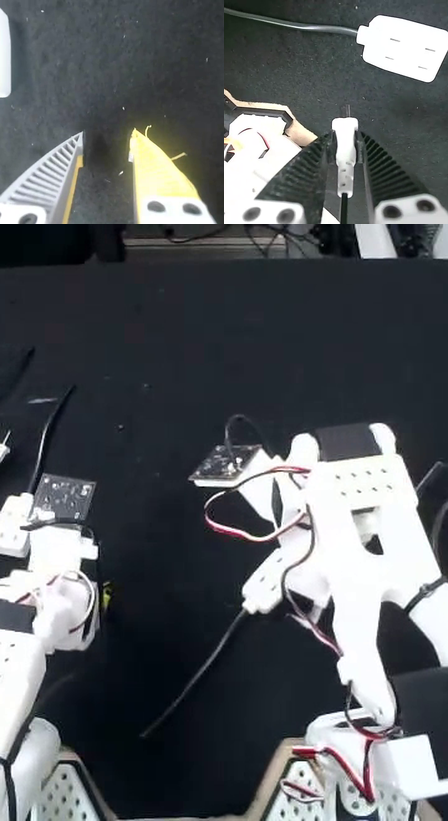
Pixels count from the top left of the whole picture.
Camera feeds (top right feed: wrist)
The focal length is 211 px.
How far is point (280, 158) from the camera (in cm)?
21.2
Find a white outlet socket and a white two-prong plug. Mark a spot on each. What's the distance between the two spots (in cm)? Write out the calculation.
White outlet socket: at (404, 46), depth ≈ 13.6 cm
White two-prong plug: at (345, 151), depth ≈ 12.9 cm
Offset across the image ≈ 7.6 cm
Depth offset = 13.6 - 12.9 = 0.7 cm
Total distance = √(offset across the image² + depth offset²) = √(7.6² + 0.7²) = 7.6 cm
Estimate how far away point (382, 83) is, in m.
0.170
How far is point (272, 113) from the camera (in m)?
0.217
